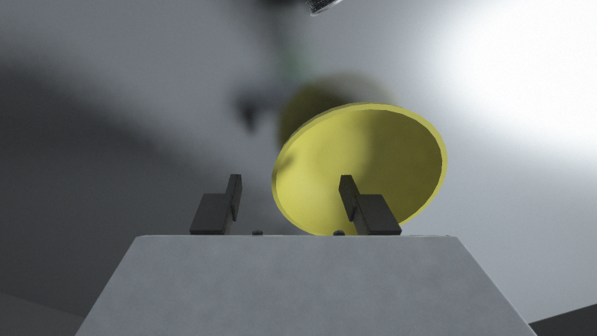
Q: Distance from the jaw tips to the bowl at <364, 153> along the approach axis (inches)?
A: 1.1
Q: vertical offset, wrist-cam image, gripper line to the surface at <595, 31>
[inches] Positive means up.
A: 3.2
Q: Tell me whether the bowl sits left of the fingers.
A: no
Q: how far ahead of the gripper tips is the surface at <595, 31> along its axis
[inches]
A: 1.1
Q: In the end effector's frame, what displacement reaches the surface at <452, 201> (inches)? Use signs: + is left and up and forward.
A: -5.5, -1.9, 1.2
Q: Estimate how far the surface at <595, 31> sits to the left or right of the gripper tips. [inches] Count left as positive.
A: -6.6
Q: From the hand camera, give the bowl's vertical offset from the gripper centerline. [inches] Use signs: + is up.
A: 0.1
